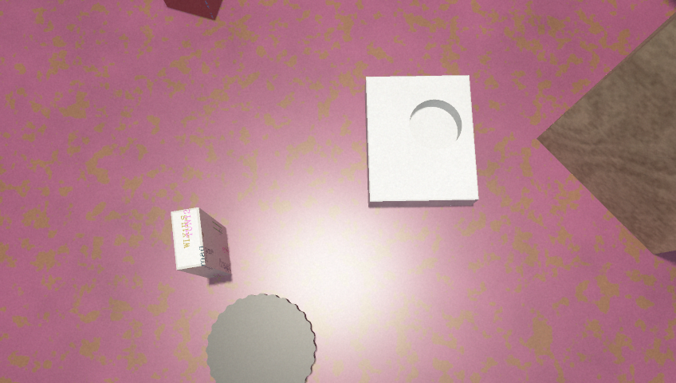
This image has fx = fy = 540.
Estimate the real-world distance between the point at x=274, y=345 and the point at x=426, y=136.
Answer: 0.118 m
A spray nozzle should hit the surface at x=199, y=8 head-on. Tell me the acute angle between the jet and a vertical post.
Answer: 90 degrees
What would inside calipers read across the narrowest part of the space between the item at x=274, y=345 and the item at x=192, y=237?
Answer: 0.013 m
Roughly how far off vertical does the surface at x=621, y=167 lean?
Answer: 0 degrees
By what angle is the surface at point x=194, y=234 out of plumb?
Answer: 89 degrees
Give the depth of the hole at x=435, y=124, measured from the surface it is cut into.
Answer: 0.009 m
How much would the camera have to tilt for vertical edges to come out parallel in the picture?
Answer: 78 degrees
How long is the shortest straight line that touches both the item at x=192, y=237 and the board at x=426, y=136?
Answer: 0.067 m
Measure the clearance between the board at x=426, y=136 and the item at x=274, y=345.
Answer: 0.056 m
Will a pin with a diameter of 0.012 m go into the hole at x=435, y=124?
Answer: yes
